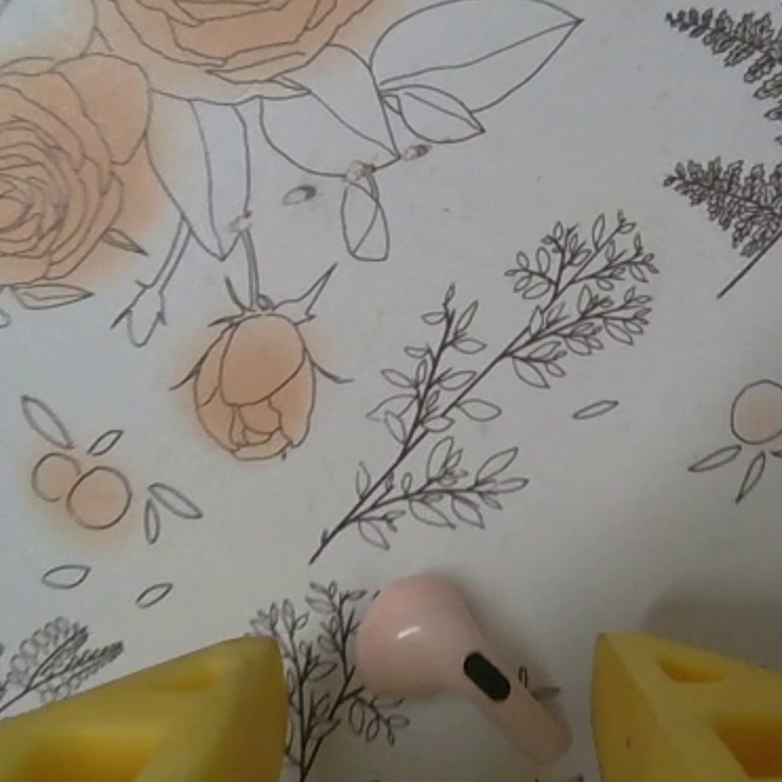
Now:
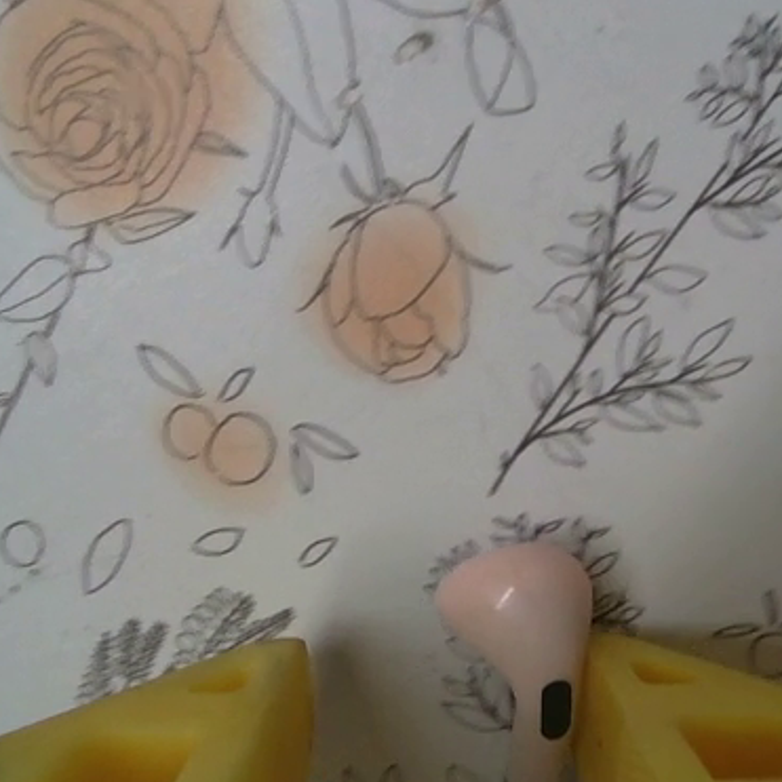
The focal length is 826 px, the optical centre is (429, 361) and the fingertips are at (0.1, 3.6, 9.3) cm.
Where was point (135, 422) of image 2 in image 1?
[8, 462]
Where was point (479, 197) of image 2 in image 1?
[334, 321]
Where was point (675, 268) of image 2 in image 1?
[479, 402]
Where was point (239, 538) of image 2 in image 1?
[85, 575]
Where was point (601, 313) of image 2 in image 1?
[418, 428]
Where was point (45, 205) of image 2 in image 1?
out of view
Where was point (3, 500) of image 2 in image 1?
out of view
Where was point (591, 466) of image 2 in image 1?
[394, 550]
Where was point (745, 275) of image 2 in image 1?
[531, 415]
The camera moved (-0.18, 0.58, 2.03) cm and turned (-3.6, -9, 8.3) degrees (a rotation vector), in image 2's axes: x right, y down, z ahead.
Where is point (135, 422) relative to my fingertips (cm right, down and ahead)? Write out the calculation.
Same point in image 1: (8, 462)
Lens distortion: small
Without the rotation = (8, 462) rotated by (3.6, 9, -8.3) degrees = (176, 452)
Parallax in x = 176 - 135 = 41 px
Pixels from centre = 176 - 429 = -253 px
Depth = (focal length × move right - pixels from centre × move ahead) / parallax = (826 × (-0.18) - (-253) × 2.03) / 41 = (-148.68 - (-513.59)) / 41 = 364.91 / 41 = 8.9 cm
Right of the camera = (x - centre x) × depth / focal length = (135 - 429) × 8.9 / 826 = -3.2 cm
Down from the camera = (y - centre y) × depth / focal length = (422 - 361) × 8.9 / 826 = 0.7 cm
From the fingertips = (right, down, depth) - fingertips = (-3.2, 0.7, 8.9) - (0.1, 3.6, 9.3) = (-3.3, -2.9, -0.4) cm
Between the fingers? no
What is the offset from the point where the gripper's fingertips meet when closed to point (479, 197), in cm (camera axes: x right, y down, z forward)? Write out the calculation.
Same point in image 1: (334, 321)
Lens distortion: small
Without the rotation = (334, 321) rotated by (3.6, 9, -8.3) degrees = (455, 274)
Parallax in y = 274 - 197 = 77 px
Pixels from centre = 274 - 361 = -87 px
Depth = (focal length × move down - pixels from centre × move ahead) / parallax = (826 × 0.58 - (-87) × 2.03) / 77 = (479.08 - (-176.61)) / 77 = 655.69 / 77 = 8.5 cm
Right of the camera = (x - centre x) × depth / focal length = (479 - 429) × 8.5 / 826 = 0.5 cm
Down from the camera = (y - centre y) × depth / focal length = (197 - 361) × 8.5 / 826 = -1.7 cm
From the fingertips = (right, down, depth) - fingertips = (0.5, -1.7, 8.5) - (0.1, 3.6, 9.3) = (0.4, -5.3, -0.8) cm
Between the fingers? no
